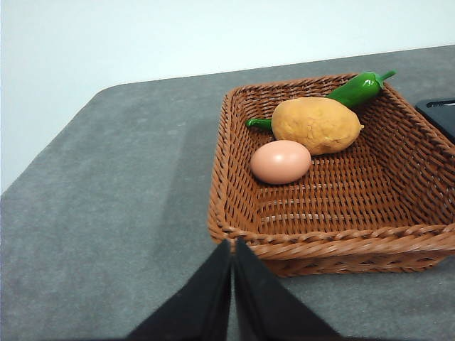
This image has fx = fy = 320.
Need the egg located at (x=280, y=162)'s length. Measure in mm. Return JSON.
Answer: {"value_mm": 60}
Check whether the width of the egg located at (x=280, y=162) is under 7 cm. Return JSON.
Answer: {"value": true}
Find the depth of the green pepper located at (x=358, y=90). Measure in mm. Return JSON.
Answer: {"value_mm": 367}
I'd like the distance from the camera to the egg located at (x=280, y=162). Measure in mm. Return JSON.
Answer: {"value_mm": 305}
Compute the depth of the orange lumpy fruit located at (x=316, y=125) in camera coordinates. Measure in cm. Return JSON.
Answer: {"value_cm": 32.6}
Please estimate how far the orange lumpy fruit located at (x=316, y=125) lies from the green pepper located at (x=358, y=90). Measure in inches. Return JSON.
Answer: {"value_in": 3.3}
